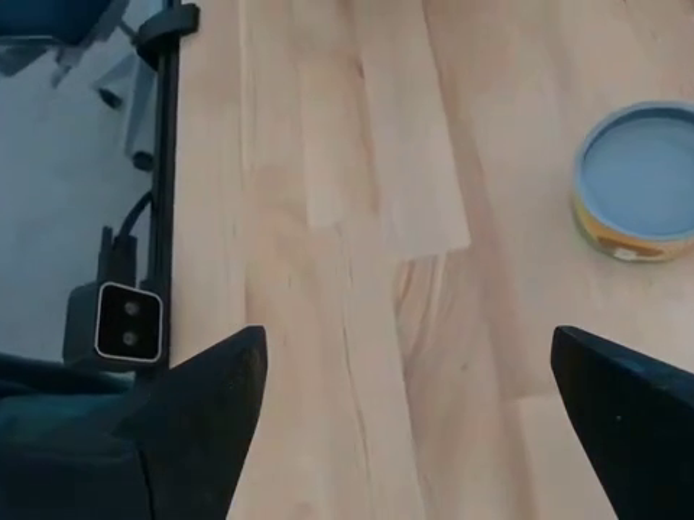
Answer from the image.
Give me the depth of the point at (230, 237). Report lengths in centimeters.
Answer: Roughly 30.6 centimeters from the viewpoint.
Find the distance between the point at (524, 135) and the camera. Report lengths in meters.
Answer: It's 0.249 meters away.
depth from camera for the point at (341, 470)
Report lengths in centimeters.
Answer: It's roughly 23.4 centimeters from the lens.
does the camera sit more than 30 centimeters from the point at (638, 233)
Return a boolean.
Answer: False
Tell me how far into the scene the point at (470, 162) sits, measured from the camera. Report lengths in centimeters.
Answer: 25.6 centimeters.
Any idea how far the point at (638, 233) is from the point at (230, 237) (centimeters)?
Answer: That's roughly 22.8 centimeters.
